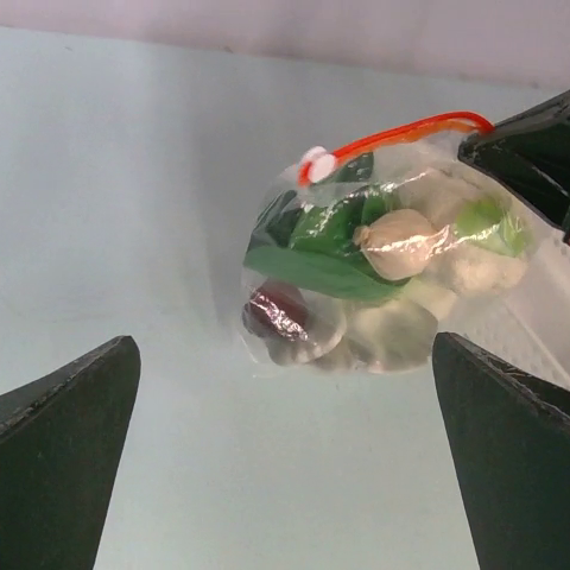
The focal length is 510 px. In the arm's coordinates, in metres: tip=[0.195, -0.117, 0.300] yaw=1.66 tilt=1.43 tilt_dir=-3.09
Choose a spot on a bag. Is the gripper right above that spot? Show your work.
Bag: pixel (377, 291)
Where the gripper would land: (194, 508)
Error right in the picture ≈ 0.100 m
Error up in the picture ≈ 0.121 m
Picture right, in the arm's axes = (cos(yaw), sin(yaw)) = (cos(1.66), sin(1.66)) = (-0.089, 0.996)
Picture up, in the arm's axes = (-sin(yaw), cos(yaw)) = (-0.996, -0.089)
Move = error right × picture right + error up × picture up = 0.100 × (-0.089, 0.996) + 0.121 × (-0.996, -0.089) = (-0.129, 0.089) m
Goal = tip + move = (0.195, -0.117) + (-0.129, 0.089) = (0.066, -0.028) m
Length of the move = √((-0.129)² + 0.089²) = 0.157 m
Lined up (within 0.02 m)? 0.157 ≥ 0.02, so no
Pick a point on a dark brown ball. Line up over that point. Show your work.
Dark brown ball: pixel (276, 311)
Where the gripper would land: (194, 508)
Error right in the picture ≈ 0.040 m
Error up in the picture ≈ 0.125 m
Picture right, in the arm's axes = (cos(yaw), sin(yaw)) = (cos(1.66), sin(1.66)) = (-0.089, 0.996)
Picture up, in the arm's axes = (-sin(yaw), cos(yaw)) = (-0.996, -0.089)
Move = error right × picture right + error up × picture up = 0.040 × (-0.089, 0.996) + 0.125 × (-0.996, -0.089) = (-0.128, 0.029) m
Goal = tip + move = (0.195, -0.117) + (-0.128, 0.029) = (0.067, -0.088) m
Length of the move = √((-0.128)² + 0.029²) = 0.131 m
Lined up already (within 0.02 m)? 0.131 ≥ 0.02, so no
